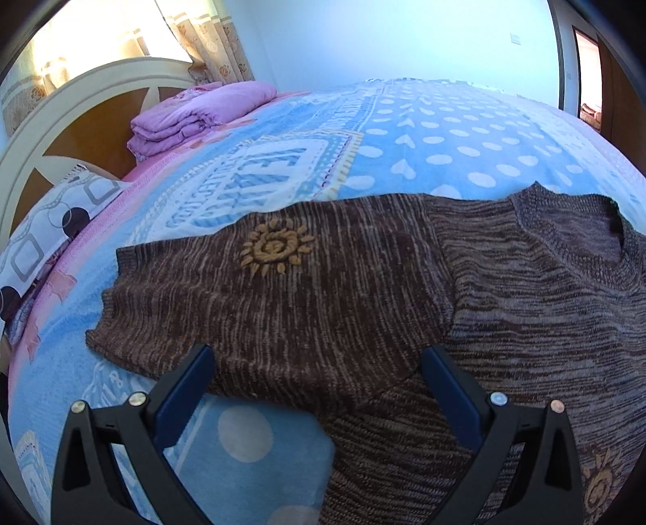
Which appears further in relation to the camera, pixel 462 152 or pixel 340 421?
pixel 462 152

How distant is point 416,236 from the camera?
0.502 feet

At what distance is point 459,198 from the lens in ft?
0.589

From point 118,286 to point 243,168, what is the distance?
219 millimetres

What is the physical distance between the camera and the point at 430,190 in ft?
0.630

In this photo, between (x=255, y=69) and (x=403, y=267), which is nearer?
(x=403, y=267)

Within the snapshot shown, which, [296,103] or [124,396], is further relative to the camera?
[296,103]

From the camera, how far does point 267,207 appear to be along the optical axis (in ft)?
0.721

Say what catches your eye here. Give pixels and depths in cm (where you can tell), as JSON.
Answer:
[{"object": "white arched headboard", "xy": [36, 133]}, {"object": "brown knit sweater", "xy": [323, 283], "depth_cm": 14.2}]

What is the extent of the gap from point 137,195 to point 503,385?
588 mm

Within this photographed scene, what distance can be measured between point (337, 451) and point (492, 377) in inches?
3.02

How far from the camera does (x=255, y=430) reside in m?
0.097

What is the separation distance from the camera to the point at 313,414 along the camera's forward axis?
96mm

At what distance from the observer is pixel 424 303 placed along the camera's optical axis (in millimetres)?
118

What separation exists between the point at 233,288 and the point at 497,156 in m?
0.322

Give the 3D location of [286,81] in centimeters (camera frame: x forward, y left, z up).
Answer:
(160.7, 24.6, 163.6)

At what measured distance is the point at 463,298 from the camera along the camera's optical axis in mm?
113

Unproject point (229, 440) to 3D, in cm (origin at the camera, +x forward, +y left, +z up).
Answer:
(9.5, 4.1, -8.0)
